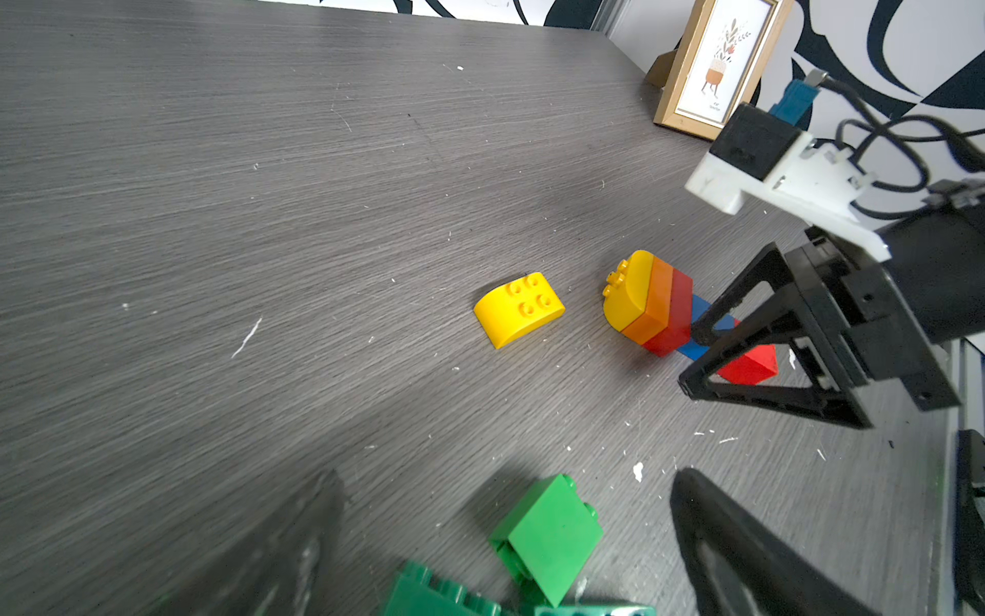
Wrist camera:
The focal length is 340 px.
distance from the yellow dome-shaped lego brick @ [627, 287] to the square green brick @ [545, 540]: 16.6 centimetres
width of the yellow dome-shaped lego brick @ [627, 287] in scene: 3.1 centimetres
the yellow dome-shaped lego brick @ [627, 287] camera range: 25.6 centimetres
